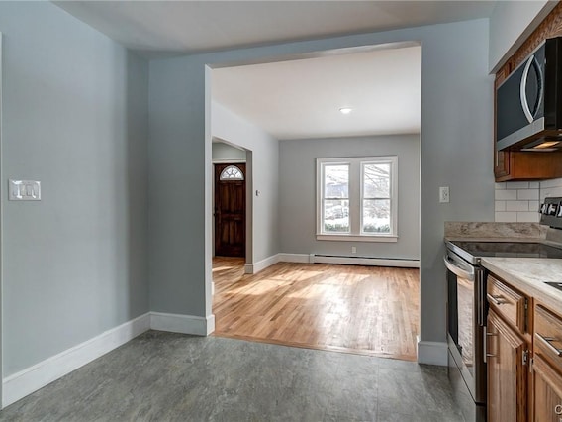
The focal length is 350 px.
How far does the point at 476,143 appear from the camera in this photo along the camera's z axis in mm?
2508

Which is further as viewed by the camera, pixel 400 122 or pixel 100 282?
pixel 400 122

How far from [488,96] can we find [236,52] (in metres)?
1.99

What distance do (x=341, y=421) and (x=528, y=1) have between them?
2.39 metres

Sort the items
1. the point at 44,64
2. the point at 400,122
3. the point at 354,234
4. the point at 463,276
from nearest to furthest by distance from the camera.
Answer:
the point at 463,276 → the point at 44,64 → the point at 400,122 → the point at 354,234

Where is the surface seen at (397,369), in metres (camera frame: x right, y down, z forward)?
(0.82, 1.11, 2.46)

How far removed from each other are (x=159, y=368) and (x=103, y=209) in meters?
1.27

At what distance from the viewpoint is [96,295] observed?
266 centimetres

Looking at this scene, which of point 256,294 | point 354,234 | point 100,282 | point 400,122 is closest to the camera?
point 100,282

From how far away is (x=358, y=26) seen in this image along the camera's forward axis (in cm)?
258

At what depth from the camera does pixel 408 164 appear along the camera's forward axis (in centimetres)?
653

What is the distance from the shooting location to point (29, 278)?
84.1 inches

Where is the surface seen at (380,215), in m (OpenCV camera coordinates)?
(1.93, 0.09, 6.79)

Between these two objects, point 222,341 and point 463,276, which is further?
point 222,341

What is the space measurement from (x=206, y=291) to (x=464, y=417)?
82.2 inches

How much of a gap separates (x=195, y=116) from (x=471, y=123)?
7.30ft

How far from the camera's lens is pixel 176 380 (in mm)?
2289

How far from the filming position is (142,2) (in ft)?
7.47

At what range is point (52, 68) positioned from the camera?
90.4 inches

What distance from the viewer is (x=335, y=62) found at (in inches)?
132

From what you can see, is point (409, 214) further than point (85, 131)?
Yes

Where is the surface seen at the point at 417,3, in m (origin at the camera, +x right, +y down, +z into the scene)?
(0.89, -1.36, 2.29)

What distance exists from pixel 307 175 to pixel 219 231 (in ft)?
7.85
